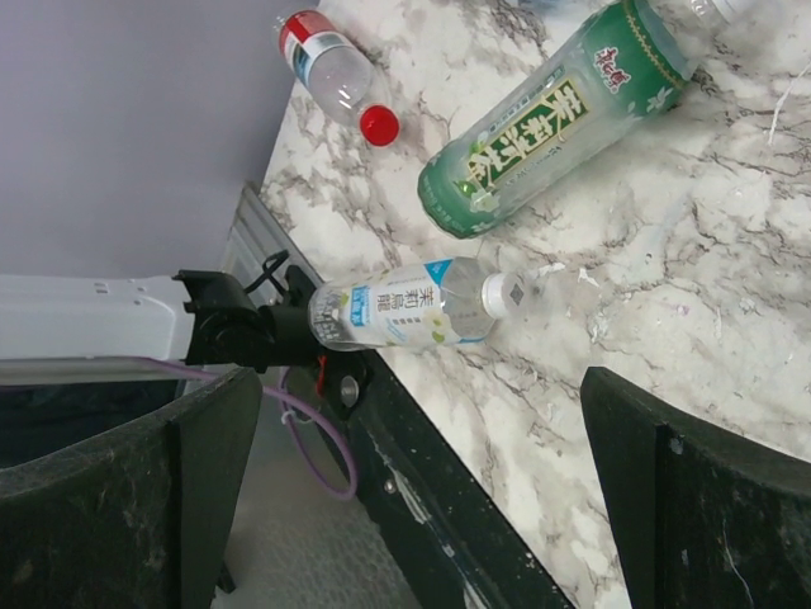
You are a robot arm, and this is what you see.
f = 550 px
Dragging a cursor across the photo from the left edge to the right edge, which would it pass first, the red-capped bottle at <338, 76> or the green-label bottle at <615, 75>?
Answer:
the red-capped bottle
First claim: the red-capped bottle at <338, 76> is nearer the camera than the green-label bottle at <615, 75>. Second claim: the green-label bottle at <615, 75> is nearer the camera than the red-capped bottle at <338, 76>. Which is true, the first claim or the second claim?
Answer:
the second claim
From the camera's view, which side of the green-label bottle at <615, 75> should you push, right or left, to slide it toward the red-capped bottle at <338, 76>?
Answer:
right
